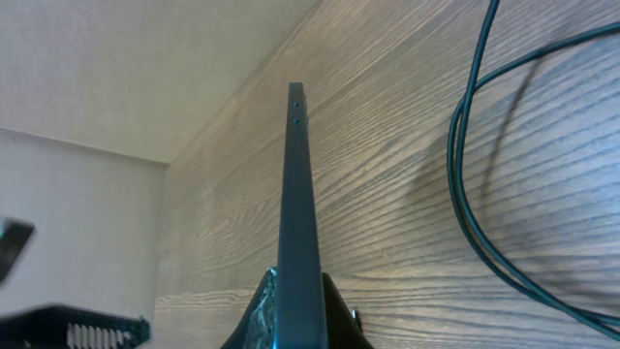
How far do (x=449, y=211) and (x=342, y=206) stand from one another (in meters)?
0.123

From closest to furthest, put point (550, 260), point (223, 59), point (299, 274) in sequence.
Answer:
point (299, 274)
point (550, 260)
point (223, 59)

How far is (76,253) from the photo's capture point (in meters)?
0.822

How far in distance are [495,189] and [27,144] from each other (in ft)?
3.597

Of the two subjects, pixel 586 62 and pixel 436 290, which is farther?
pixel 436 290

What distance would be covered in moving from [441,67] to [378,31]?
0.103 meters

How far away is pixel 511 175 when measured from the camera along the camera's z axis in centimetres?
22.1

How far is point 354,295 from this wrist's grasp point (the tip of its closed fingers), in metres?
0.244

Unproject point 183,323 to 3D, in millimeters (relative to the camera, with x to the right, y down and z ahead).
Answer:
(-268, 326, 677)

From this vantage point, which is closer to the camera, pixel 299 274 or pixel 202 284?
pixel 299 274

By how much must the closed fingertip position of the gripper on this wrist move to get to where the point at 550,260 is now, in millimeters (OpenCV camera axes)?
(154, 20, 102)

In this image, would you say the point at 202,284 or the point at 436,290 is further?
the point at 202,284

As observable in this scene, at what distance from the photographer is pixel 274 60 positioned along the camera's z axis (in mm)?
535

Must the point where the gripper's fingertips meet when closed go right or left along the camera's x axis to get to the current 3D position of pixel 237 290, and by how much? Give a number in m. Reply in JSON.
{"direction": "left", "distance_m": 0.112}

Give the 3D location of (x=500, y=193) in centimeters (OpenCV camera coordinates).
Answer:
(13.9, 1.5, 22.5)

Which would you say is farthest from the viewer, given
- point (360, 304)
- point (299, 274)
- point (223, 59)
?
point (223, 59)

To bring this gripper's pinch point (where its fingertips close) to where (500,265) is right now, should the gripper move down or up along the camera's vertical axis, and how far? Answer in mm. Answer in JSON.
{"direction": "down", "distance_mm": 29}

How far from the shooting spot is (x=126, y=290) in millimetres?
857

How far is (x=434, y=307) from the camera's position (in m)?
0.250

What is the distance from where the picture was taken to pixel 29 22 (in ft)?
1.540

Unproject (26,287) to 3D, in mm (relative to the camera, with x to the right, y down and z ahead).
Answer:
(-666, 272, 740)

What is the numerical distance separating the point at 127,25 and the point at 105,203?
0.623 meters

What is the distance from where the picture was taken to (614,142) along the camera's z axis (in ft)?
0.596

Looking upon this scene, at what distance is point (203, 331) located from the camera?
0.589 meters

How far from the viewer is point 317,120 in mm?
411

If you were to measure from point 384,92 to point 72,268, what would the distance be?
0.899m
